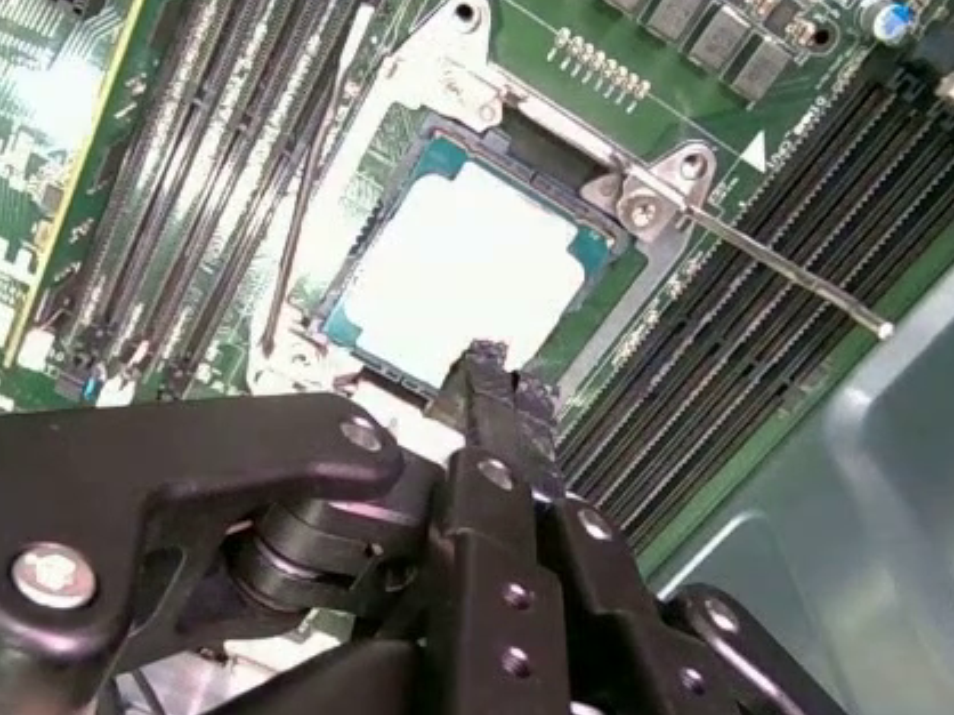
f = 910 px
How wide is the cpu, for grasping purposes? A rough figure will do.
4 cm
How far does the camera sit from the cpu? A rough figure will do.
20 cm
